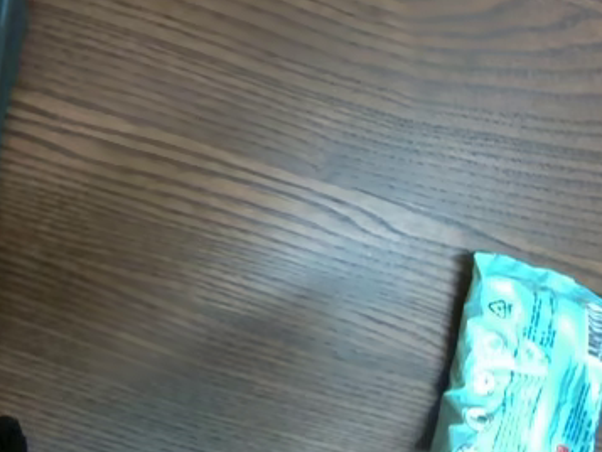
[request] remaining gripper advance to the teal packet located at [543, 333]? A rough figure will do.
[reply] Roughly 14 cm.
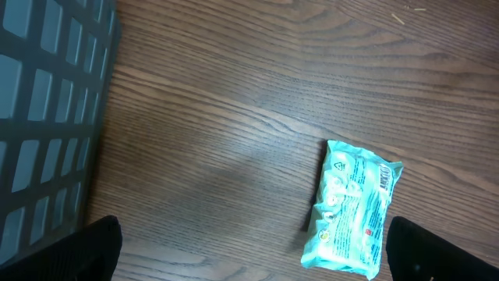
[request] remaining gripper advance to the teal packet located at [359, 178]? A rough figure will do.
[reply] Roughly 14 cm.
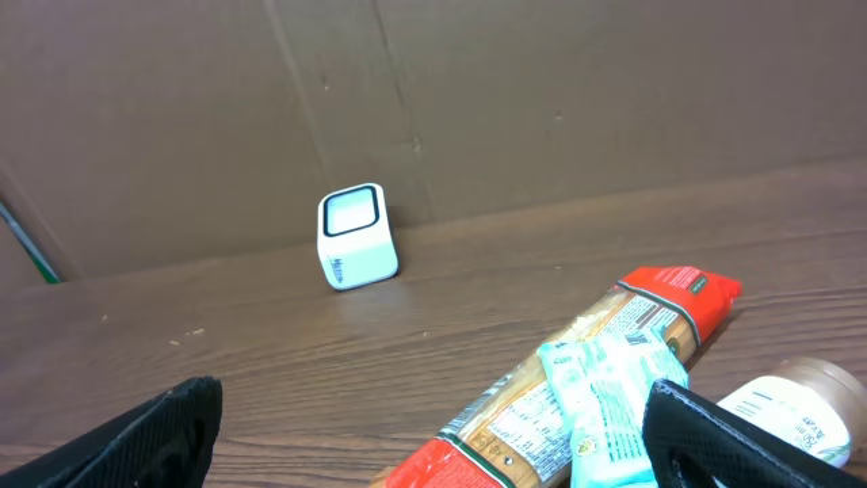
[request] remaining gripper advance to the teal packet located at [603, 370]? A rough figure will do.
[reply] Roughly 13 cm.
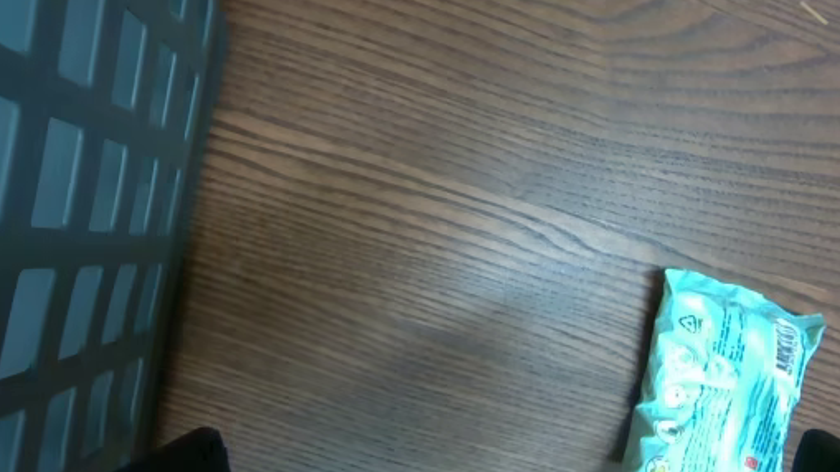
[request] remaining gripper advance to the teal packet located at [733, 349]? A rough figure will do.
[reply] Roughly 14 cm.
